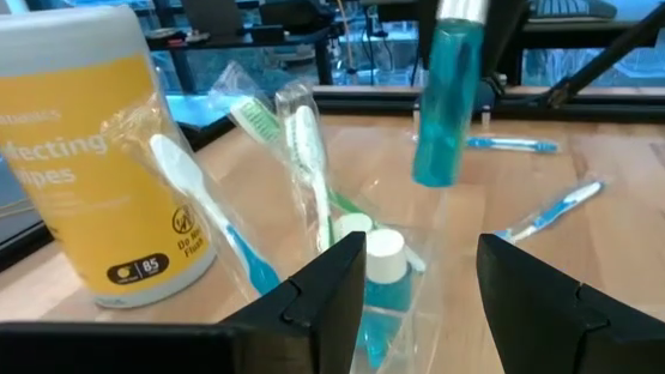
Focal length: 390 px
Query: fingers -> the tube @ (449, 82): lateral, vertical, depth (millimetres)?
Result: Right: 17 millimeters, up: 39 millimeters and forward: 69 millimeters
Query: To grab the canister @ (100, 155), do I steer left or right?
Result: Left
Query: Along the gripper's forward direction, how far do the fingertips have left to the canister @ (100, 155) (millimetres)?
Result: Approximately 146 millimeters
